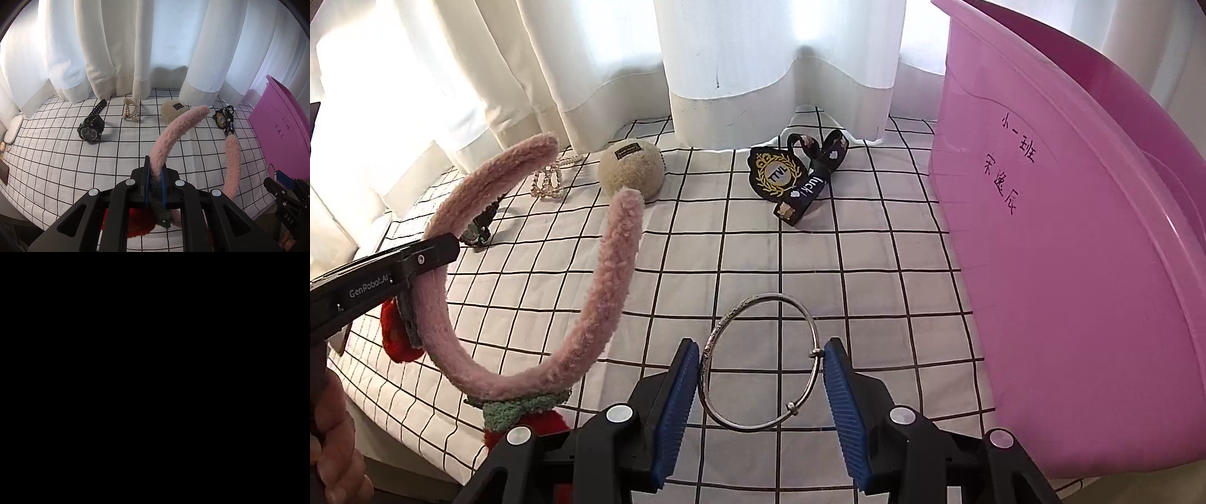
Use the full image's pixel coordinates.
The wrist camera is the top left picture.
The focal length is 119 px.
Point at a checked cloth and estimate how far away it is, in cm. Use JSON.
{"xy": [58, 165], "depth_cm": 20.4}
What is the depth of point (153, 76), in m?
0.335
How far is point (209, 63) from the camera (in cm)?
21.8
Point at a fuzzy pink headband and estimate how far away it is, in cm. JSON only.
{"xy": [170, 134], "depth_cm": 12.0}
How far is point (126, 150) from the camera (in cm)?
24.7
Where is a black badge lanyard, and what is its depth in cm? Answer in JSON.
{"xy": [225, 120], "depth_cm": 31.5}
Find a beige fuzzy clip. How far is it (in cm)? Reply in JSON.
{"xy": [172, 112], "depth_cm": 27.0}
